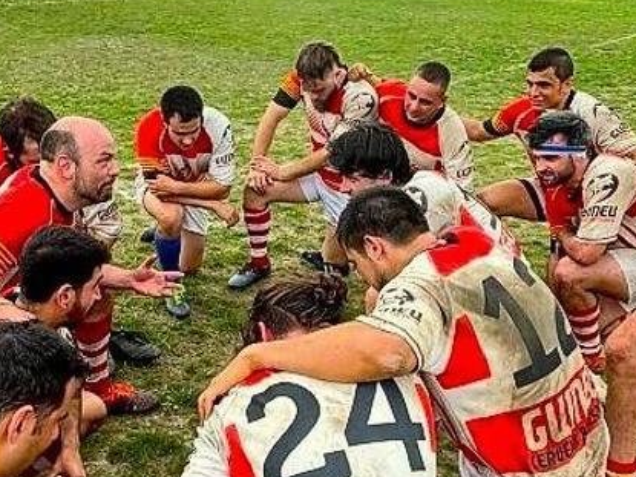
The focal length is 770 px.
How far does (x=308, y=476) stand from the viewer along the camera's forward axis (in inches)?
81.4

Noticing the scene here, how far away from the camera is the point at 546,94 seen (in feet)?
19.5

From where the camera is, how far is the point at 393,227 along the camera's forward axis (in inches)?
108

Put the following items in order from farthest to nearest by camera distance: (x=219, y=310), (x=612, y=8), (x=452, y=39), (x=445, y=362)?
(x=612, y=8) → (x=452, y=39) → (x=219, y=310) → (x=445, y=362)

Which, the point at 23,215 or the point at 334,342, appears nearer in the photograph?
the point at 334,342

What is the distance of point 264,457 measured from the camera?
2116 mm

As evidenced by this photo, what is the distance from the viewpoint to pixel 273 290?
2.75m

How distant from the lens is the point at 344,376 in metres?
2.24

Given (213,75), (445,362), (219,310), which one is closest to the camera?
(445,362)

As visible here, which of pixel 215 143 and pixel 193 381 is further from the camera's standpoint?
pixel 215 143

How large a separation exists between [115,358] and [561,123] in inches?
123

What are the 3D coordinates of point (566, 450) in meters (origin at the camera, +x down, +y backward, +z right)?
(0.72, -2.65, 0.83)

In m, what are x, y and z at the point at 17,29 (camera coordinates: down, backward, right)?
(-5.61, -20.18, -8.10)

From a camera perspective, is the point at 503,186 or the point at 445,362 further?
the point at 503,186

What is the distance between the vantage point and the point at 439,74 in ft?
18.8

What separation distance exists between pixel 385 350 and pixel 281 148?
7755mm

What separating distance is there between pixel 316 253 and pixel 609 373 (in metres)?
3.21

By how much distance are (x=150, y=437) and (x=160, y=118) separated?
2826 mm

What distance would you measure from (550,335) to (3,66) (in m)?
14.4

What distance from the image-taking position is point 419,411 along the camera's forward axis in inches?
91.1

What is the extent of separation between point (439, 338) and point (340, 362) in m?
0.35

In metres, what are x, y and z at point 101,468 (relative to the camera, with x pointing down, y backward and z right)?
(1.19, -3.85, -1.12)

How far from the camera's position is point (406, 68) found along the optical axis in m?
15.8
